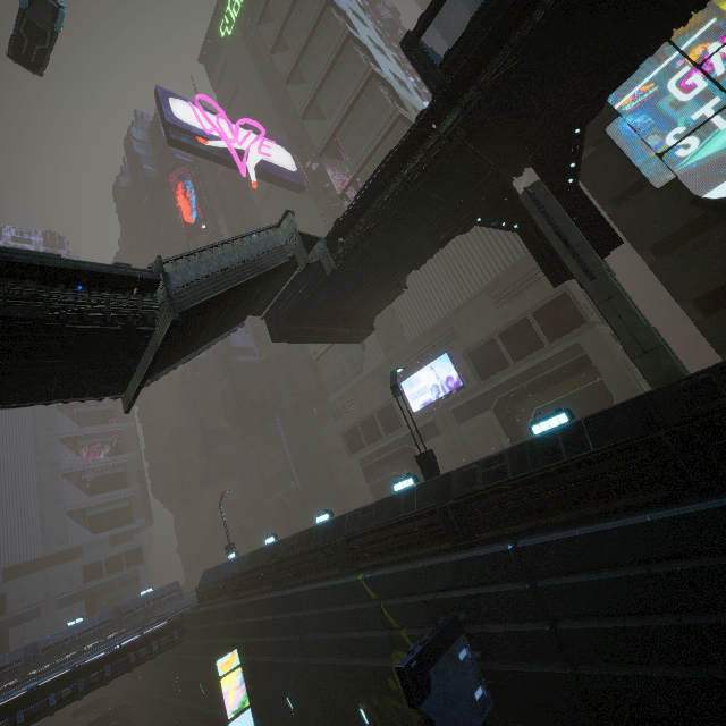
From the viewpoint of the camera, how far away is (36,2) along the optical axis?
19016 mm

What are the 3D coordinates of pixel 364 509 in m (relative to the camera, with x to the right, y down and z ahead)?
(0.07, 5.95, 14.70)

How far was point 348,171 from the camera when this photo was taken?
3491 cm

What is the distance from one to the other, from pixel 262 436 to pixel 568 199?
1610 inches

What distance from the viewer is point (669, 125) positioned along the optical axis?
49.0ft

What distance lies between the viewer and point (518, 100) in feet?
36.1

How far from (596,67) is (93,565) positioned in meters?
76.0

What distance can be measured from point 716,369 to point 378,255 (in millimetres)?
11404

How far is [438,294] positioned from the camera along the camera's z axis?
28359mm

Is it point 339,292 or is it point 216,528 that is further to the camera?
point 216,528

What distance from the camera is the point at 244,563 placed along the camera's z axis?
2148cm

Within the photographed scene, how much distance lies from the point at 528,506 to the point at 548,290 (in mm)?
17072

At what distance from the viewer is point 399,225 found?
14.2m

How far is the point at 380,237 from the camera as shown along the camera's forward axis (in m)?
14.4

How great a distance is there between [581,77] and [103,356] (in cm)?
1612

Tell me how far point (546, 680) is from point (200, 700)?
27.6 m

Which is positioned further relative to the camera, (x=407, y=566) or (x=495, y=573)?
(x=407, y=566)

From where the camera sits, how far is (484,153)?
1259cm

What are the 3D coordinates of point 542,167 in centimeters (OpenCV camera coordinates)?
(596, -649, 1203)

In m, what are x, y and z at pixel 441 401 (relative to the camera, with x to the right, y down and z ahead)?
(6.14, 2.96, 28.28)

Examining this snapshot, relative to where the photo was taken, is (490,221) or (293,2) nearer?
(490,221)

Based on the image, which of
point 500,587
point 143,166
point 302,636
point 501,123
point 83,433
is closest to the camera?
point 500,587

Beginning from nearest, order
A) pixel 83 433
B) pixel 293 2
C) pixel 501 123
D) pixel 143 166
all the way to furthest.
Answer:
1. pixel 501 123
2. pixel 293 2
3. pixel 83 433
4. pixel 143 166
